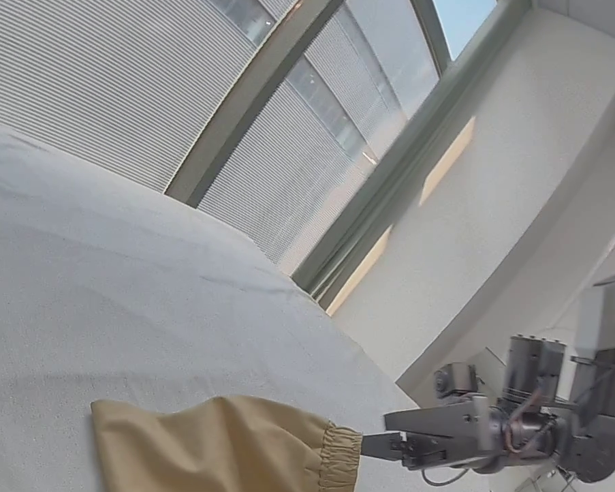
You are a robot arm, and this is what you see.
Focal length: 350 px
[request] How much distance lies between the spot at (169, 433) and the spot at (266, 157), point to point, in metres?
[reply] Roughly 1.55 metres
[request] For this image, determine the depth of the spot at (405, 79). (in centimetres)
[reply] Roughly 209 centimetres
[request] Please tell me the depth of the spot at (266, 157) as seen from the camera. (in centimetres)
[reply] Roughly 168 centimetres
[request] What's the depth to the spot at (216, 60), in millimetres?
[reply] Roughly 1355 millimetres
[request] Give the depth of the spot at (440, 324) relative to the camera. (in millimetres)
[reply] Roughly 1958 millimetres
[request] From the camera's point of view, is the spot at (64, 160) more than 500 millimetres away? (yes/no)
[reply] Yes
